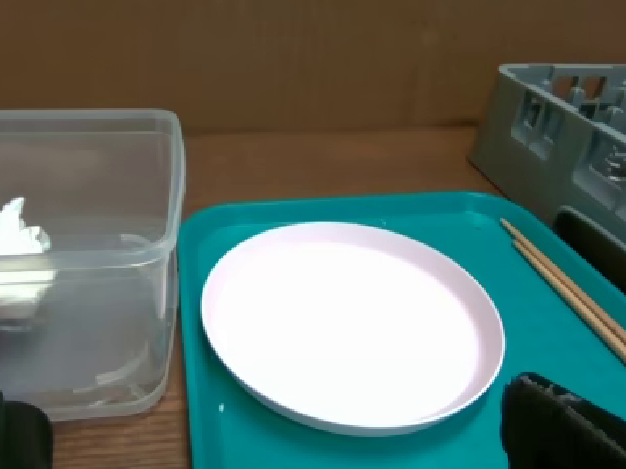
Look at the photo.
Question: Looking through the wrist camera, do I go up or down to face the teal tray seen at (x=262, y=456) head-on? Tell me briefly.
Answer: Down, toward the teal tray.

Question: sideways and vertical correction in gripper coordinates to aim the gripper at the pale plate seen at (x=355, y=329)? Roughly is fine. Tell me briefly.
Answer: Move the gripper 3 inches right and 6 inches down.

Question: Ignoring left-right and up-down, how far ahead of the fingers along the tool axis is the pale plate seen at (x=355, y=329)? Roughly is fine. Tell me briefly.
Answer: 8 inches more.

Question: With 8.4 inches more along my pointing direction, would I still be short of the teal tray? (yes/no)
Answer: No.

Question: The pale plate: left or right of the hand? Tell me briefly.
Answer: Right, I think.

